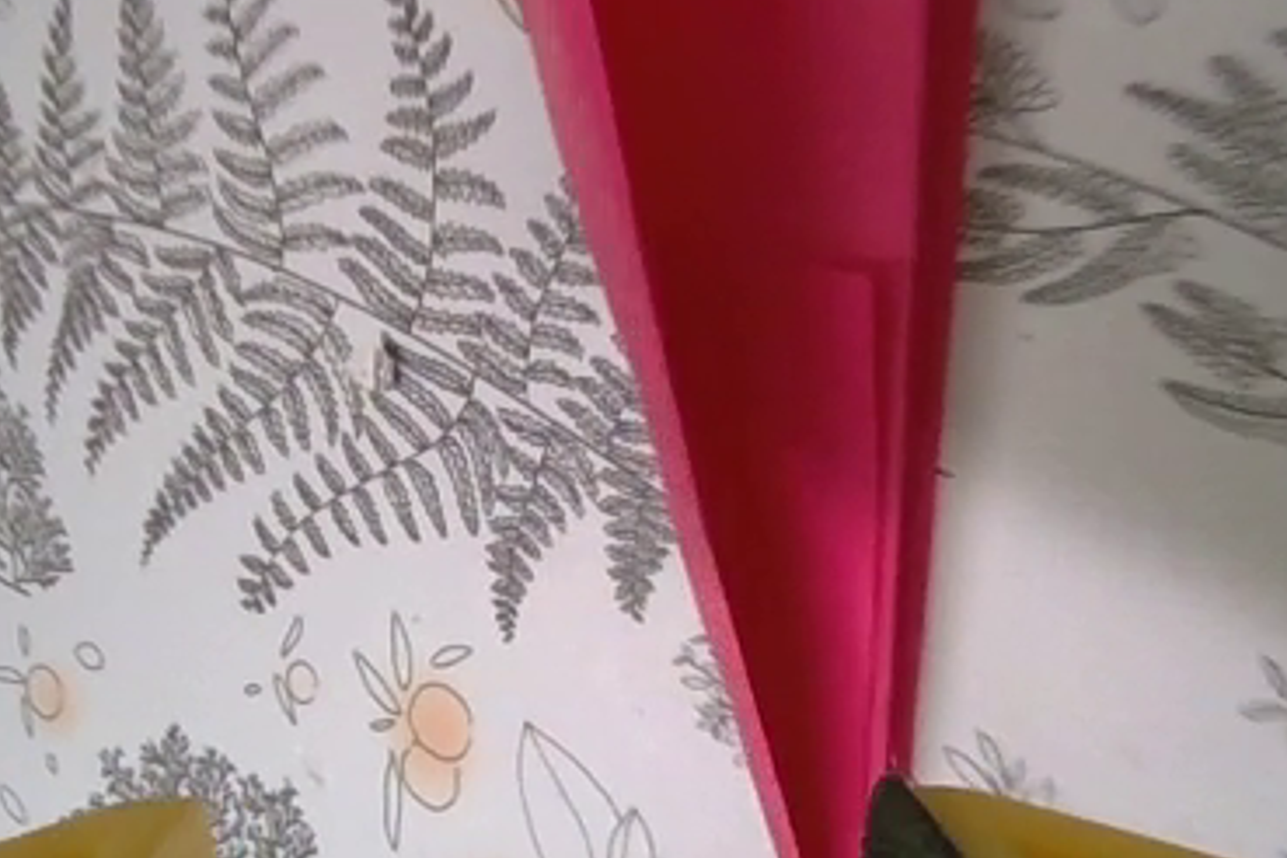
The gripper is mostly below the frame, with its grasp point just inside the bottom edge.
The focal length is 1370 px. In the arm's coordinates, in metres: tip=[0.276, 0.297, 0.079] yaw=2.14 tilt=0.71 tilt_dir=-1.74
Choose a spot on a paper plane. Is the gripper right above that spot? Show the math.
Paper plane: pixel (751, 22)
Spot straight below the gripper: (864, 662)
Error right in the image ≈ -0.010 m
Error up in the image ≈ 0.071 m
Image right, in the arm's axes = (cos(yaw), sin(yaw)) = (cos(2.14), sin(2.14)) = (-0.539, 0.842)
Image up, in the arm's axes = (-sin(yaw), cos(yaw)) = (-0.842, -0.539)
Move = error right × image right + error up × image up = -0.010 × (-0.539, 0.842) + 0.071 × (-0.842, -0.539) = (-0.054, -0.047) m
Target = tip + move = (0.276, 0.297) + (-0.054, -0.047) = (0.222, 0.250) m
Distance to move = √((-0.054)² + (-0.047)²) = 0.072 m
Lined up (within 0.02 m)? 0.072 ≥ 0.02, so no
